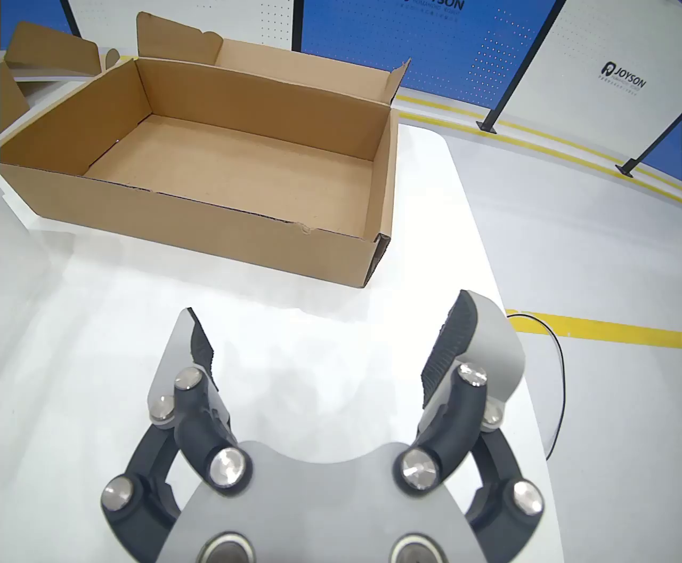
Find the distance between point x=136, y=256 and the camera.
214 millimetres
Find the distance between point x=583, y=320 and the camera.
1064 millimetres
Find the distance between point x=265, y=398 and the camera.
170 millimetres
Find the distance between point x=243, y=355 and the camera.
183 millimetres
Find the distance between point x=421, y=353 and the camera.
200 millimetres
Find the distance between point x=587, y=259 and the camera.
1263 millimetres
